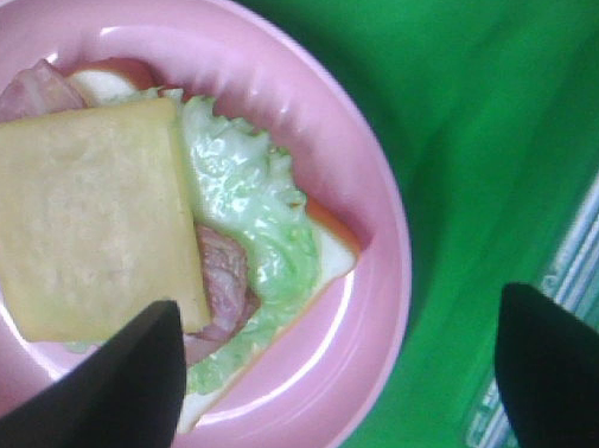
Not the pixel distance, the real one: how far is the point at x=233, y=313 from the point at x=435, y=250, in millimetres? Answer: About 85 millimetres.
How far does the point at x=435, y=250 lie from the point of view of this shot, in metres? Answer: About 0.242 metres.
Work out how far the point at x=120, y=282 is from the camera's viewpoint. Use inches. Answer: About 8.9 inches.
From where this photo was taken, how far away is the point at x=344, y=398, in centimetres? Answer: About 24.2 centimetres.
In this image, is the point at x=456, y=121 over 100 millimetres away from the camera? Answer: Yes.
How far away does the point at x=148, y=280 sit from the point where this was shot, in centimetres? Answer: About 22.4 centimetres.
